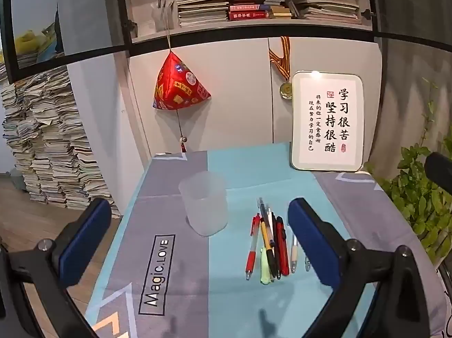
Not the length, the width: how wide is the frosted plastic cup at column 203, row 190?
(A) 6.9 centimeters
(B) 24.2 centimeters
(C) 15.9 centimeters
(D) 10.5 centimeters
(A)
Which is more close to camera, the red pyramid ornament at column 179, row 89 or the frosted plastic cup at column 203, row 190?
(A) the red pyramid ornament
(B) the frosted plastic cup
(B)
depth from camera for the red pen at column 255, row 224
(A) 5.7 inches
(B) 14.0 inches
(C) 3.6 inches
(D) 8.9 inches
(B)
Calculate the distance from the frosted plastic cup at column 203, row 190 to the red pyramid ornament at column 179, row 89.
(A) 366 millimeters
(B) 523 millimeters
(A)
